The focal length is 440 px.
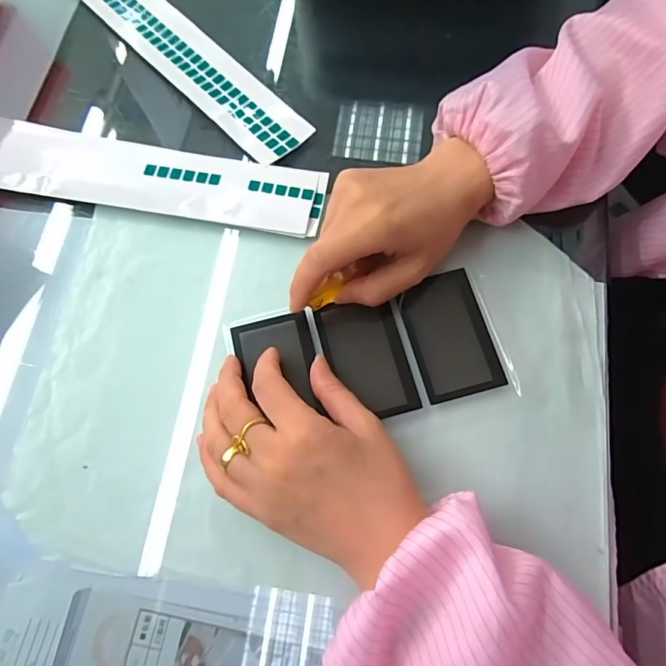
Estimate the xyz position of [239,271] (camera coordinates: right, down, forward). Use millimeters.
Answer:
(-66, -44, 317)

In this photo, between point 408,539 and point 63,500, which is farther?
point 63,500

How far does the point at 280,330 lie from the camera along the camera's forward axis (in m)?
0.302

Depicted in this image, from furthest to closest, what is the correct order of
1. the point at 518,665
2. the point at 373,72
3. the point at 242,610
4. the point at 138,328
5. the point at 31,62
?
the point at 373,72 → the point at 31,62 → the point at 138,328 → the point at 242,610 → the point at 518,665

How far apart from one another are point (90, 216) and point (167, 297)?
8.8 centimetres

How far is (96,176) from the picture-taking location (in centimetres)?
33.4

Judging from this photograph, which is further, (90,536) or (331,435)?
(90,536)

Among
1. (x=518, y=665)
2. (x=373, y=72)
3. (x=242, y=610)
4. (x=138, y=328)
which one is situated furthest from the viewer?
(x=373, y=72)

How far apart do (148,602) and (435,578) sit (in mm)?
172

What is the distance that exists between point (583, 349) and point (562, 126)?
141mm

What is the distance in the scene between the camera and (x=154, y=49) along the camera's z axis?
37.6 centimetres

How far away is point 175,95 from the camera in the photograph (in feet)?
1.184

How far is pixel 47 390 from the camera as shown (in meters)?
0.297

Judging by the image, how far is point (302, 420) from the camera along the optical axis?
0.227 meters

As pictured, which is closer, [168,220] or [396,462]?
[396,462]

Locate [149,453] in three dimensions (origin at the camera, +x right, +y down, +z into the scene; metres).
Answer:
(-0.120, 0.079, 0.288)

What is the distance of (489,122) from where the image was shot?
267 mm

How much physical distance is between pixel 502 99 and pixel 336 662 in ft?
1.015

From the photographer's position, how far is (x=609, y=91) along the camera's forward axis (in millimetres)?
289

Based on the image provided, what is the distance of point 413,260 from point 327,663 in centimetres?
21.3

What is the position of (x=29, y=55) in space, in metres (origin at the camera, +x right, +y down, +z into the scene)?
(-0.285, -0.261, 0.423)

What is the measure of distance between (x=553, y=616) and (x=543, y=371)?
144mm

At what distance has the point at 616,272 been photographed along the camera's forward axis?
1.230ft
